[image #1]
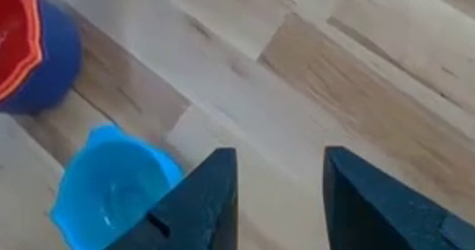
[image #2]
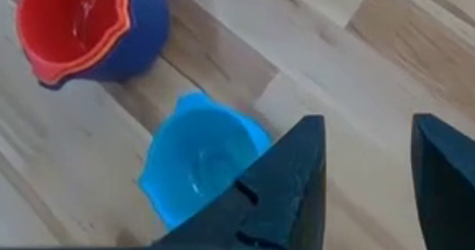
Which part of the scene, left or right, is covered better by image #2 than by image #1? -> left
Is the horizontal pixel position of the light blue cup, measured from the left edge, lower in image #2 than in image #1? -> no
